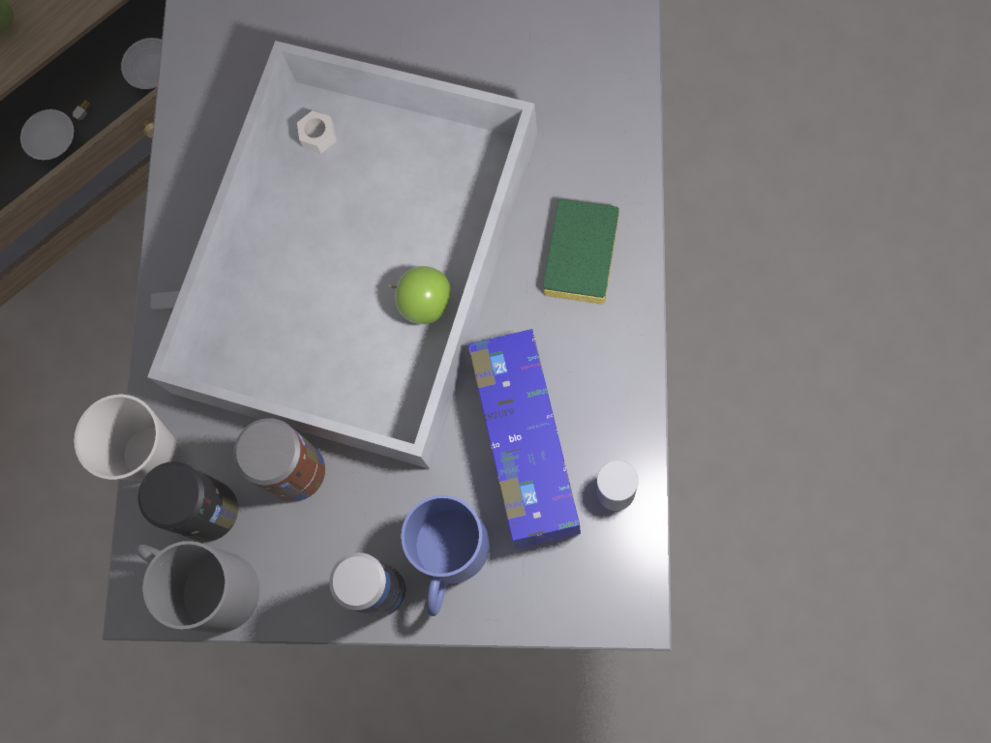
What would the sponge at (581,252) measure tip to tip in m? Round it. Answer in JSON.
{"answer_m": 0.1}
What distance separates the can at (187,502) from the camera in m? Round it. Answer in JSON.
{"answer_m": 1.1}
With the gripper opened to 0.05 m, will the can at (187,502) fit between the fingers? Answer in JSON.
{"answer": false}
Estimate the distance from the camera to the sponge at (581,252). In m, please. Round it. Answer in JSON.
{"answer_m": 1.3}
